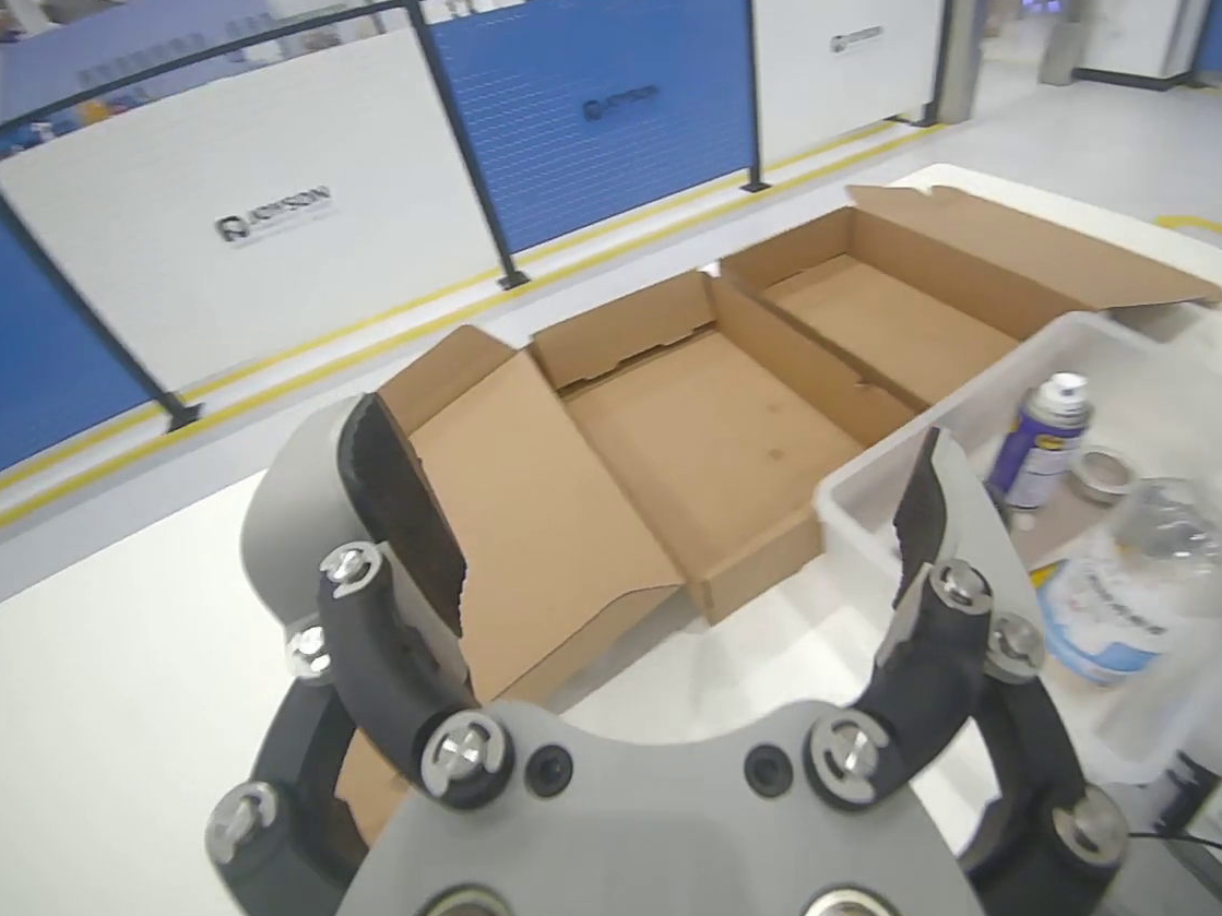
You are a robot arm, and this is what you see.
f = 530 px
- width of the spray can: 4.1 centimeters
- depth at the spray can: 33.2 centimeters
